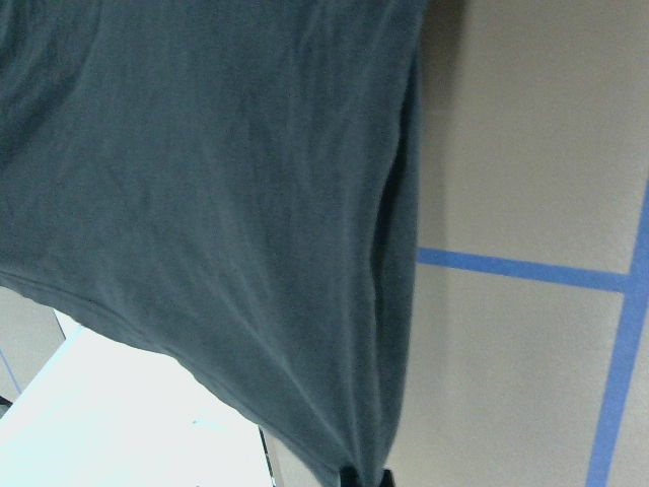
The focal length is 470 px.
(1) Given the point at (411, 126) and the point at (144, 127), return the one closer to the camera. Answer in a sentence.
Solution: It's the point at (411, 126).
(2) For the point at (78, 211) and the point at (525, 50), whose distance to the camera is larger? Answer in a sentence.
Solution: The point at (78, 211) is farther.
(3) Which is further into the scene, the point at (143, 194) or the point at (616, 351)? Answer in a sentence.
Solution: The point at (143, 194) is farther.
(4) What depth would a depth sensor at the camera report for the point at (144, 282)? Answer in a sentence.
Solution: It's about 307 mm away.
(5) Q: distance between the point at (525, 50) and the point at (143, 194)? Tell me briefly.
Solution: Close to 229 mm.
